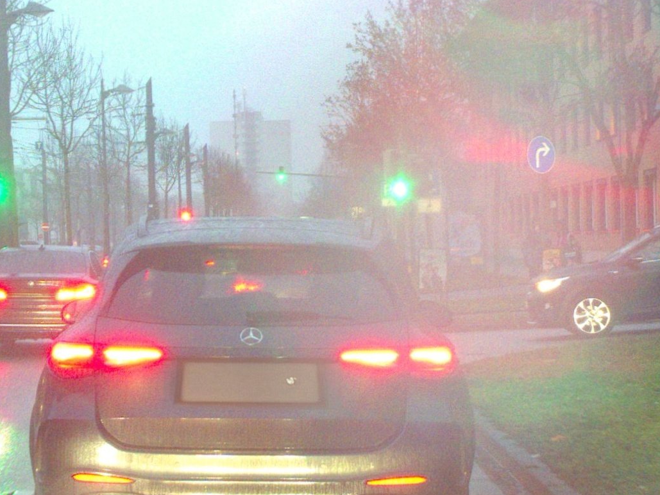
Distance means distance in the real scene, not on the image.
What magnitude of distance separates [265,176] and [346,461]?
3.70 ft

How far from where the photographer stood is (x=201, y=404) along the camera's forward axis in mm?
8323

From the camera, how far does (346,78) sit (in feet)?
27.7

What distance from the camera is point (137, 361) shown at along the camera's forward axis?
839 cm

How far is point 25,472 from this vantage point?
8.34m

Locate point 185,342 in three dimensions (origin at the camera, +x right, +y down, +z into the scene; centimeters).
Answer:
(-55, 36, 836)

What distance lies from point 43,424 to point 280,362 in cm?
93

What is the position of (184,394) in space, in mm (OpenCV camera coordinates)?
(-554, 552, 8337)

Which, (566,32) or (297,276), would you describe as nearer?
(297,276)

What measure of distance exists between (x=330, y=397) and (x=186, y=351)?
584 millimetres

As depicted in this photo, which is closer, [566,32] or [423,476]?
[423,476]

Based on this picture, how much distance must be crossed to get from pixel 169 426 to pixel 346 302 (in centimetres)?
83

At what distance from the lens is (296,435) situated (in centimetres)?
837

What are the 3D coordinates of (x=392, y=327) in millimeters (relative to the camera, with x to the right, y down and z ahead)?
(241, 305, 8412)

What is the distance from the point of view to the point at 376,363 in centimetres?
842

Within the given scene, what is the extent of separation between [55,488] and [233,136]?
150 cm

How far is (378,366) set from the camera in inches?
331

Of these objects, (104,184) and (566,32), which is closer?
(104,184)

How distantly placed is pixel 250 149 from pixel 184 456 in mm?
1196

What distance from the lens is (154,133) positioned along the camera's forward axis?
333 inches

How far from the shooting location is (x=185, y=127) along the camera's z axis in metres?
8.41
